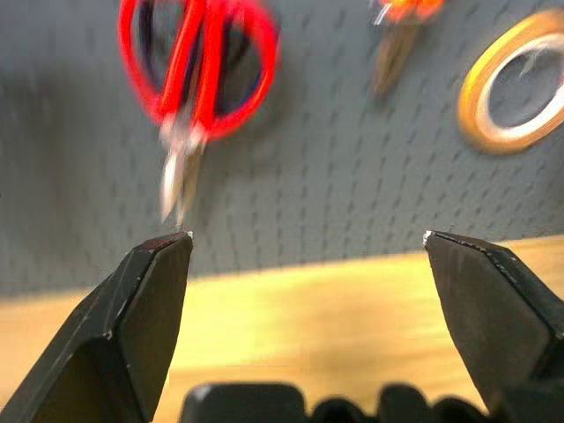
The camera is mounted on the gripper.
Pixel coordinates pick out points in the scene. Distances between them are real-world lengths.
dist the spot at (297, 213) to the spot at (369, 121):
10.5 centimeters.
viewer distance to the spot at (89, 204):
28.6 centimeters.
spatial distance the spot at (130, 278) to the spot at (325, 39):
20.3 centimeters.
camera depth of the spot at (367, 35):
22.7 centimeters.
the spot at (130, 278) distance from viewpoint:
7.1 centimeters.
